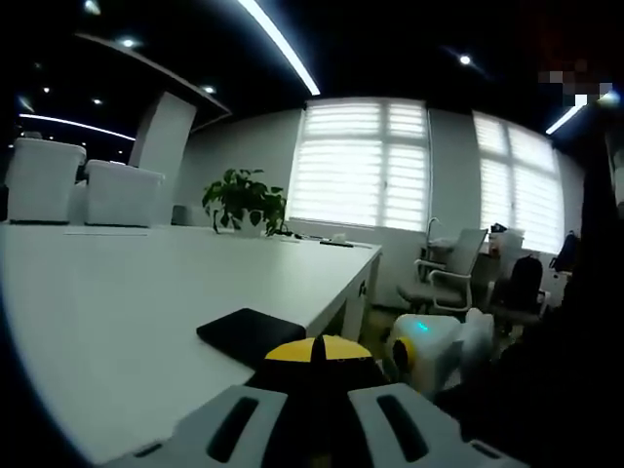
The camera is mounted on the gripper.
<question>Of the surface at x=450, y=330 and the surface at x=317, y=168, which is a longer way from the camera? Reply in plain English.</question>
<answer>The surface at x=317, y=168 is more distant.</answer>
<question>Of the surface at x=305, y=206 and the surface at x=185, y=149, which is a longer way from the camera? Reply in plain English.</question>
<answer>The surface at x=185, y=149 is more distant.</answer>
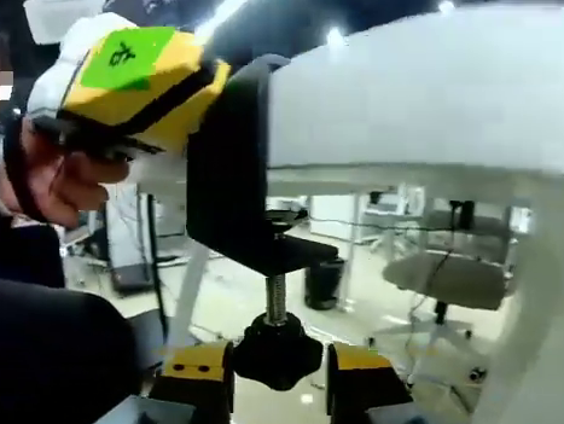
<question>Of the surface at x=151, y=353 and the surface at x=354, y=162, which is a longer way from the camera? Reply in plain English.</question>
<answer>The surface at x=151, y=353 is more distant.</answer>
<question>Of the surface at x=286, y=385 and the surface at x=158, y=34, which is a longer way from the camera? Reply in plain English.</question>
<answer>The surface at x=286, y=385 is more distant.</answer>
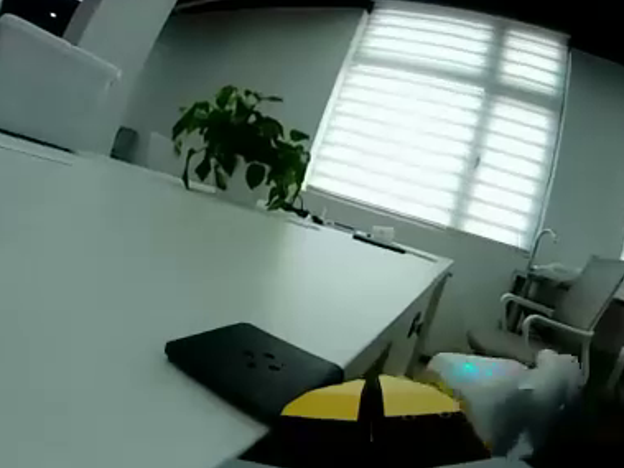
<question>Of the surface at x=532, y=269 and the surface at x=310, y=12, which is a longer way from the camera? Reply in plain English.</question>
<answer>The surface at x=310, y=12 is more distant.</answer>
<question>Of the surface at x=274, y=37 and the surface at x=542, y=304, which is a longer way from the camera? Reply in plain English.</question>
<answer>The surface at x=274, y=37 is more distant.</answer>
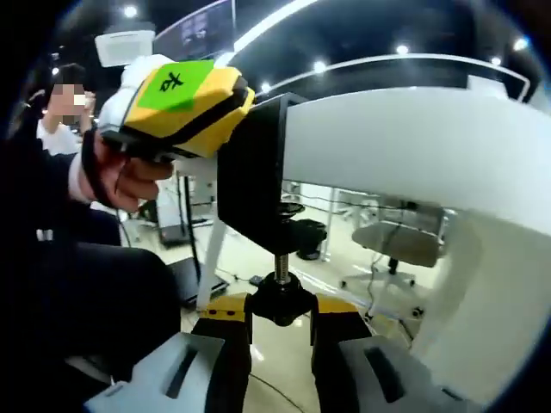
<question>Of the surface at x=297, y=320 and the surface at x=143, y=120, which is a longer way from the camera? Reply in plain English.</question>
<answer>The surface at x=297, y=320 is more distant.</answer>
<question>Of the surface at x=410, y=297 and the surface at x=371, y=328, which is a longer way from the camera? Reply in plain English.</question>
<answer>The surface at x=410, y=297 is more distant.</answer>
